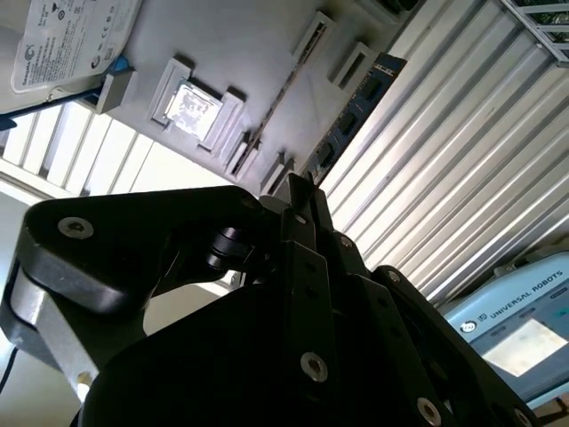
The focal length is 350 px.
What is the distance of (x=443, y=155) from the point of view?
1.046 ft

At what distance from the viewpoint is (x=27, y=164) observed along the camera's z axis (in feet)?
1.060

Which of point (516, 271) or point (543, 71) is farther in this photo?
point (516, 271)

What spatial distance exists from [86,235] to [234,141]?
243 mm

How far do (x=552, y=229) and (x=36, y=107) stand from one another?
1.496ft

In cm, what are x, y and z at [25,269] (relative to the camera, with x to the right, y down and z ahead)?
(-5.0, 1.1, 6.8)

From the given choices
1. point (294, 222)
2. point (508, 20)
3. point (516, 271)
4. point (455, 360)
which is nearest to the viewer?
point (455, 360)

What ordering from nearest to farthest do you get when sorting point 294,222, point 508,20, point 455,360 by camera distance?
point 455,360
point 294,222
point 508,20

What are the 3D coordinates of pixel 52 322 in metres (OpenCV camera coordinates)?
(-0.045, 0.021, 0.067)

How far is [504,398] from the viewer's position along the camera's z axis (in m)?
0.082

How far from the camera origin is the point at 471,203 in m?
0.343

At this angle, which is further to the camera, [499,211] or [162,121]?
[499,211]

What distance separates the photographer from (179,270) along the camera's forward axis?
0.312 ft

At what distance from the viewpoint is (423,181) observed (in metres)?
0.331

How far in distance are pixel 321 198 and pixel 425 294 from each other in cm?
30.6

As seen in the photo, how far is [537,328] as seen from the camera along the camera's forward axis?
0.378 meters

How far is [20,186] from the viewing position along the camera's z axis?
0.337 m

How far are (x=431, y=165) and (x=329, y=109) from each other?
11.2 centimetres

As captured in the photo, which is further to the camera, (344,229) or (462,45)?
(344,229)

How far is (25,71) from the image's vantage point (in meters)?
0.175

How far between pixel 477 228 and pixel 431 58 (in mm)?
178

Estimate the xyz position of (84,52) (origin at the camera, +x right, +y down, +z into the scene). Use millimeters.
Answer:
(-123, -99, 216)

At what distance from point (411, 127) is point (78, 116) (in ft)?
0.949
